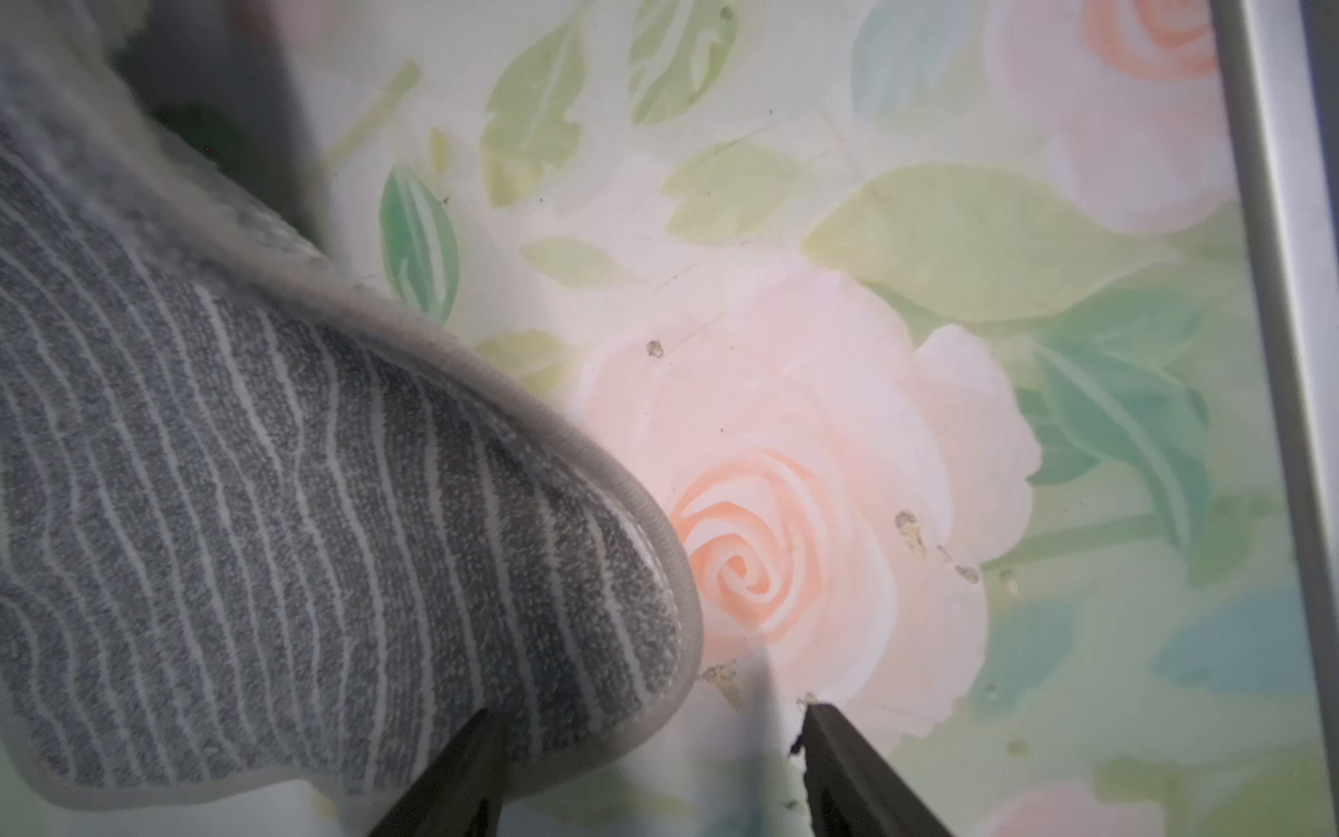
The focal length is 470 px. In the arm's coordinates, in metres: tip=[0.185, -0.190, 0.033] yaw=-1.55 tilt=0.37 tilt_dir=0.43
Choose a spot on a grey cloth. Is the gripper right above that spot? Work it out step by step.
Grey cloth: at (318, 547)
Where the gripper would land: (667, 664)
Gap right in the picture ≈ -0.083 m
Gap up in the picture ≈ 0.024 m
Picture right, in the arm's axes = (cos(yaw), sin(yaw)) = (cos(-1.55), sin(-1.55)) = (0.021, -1.000)
Picture up, in the arm's axes = (-sin(yaw), cos(yaw)) = (1.000, 0.021)
Move = gap right * picture right + gap up * picture up = -0.083 * (0.021, -1.000) + 0.024 * (1.000, 0.021) = (0.022, 0.084) m
New position = tip + move = (0.185, -0.190) + (0.022, 0.084) = (0.207, -0.106) m
Distance to move = sqrt(0.022^2 + 0.084^2) = 0.087 m
Lined up (within 0.02 m)? 0.087 >= 0.02, so no
